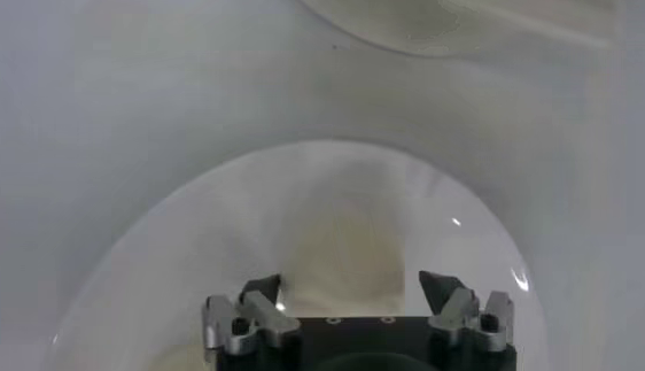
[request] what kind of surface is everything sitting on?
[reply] it's a plain, smooth surface that looks whitish grey.
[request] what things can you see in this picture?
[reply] there's a white round dish with something pale and cream-coloured in it, a black and silver gripper, and part of another pale rounded object at the top.
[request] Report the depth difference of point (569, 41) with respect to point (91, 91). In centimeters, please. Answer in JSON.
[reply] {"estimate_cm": 9.2}
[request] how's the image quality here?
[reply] dim, hazy and a bit blurry
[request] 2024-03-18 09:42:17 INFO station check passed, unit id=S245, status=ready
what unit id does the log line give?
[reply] S245
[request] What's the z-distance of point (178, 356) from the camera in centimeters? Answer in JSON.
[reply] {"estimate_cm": 21.3}
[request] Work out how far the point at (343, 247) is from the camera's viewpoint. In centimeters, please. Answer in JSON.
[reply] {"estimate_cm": 23.8}
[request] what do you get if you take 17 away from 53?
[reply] 36
